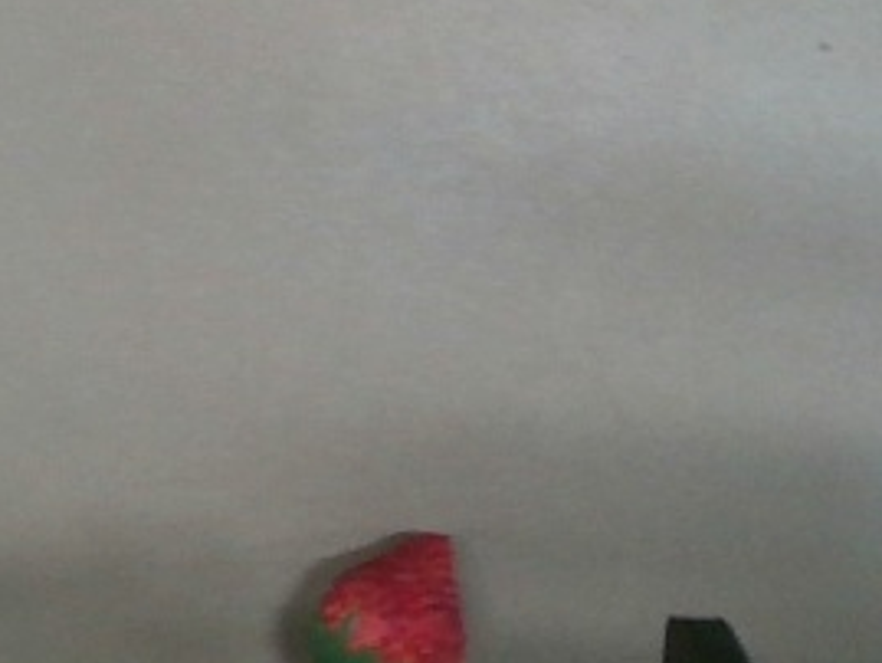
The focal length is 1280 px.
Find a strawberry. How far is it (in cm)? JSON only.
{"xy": [385, 635], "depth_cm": 25.0}
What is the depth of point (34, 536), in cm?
26.3
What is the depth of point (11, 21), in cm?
26.6
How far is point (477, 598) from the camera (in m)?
0.285
